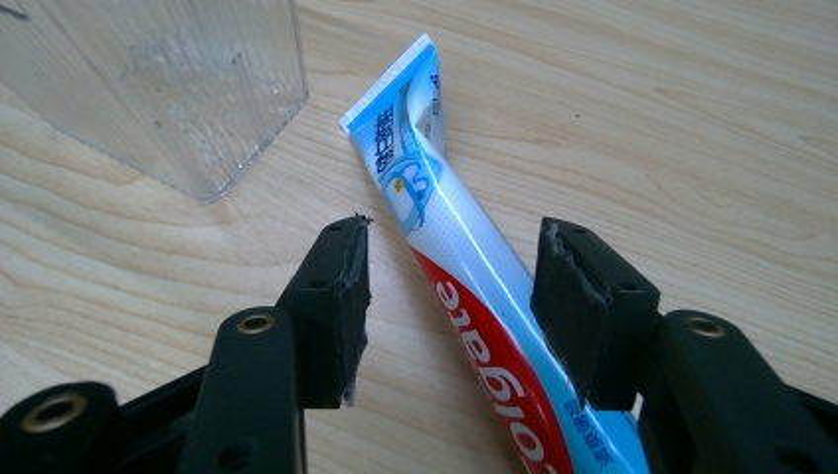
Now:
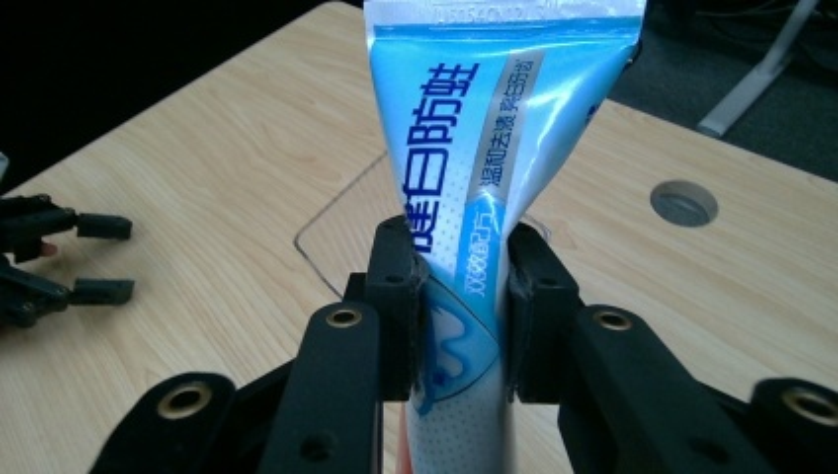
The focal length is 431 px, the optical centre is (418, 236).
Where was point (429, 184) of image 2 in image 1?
moved
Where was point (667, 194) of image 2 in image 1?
out of view
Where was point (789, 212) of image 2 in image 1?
out of view
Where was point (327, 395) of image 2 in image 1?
on the gripper
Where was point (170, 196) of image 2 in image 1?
out of view
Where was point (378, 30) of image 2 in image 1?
moved
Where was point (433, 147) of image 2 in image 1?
moved
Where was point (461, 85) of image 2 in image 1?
moved
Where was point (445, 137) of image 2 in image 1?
moved
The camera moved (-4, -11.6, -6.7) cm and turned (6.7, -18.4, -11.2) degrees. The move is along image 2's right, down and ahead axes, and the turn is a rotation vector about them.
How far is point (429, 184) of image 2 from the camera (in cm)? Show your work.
In image 1: it moved, so can't triangulate
Depth by eye ≈ 8.6 cm
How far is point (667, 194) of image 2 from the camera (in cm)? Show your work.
In image 1: out of view, so can't triangulate
Depth by eye ≈ 36.1 cm
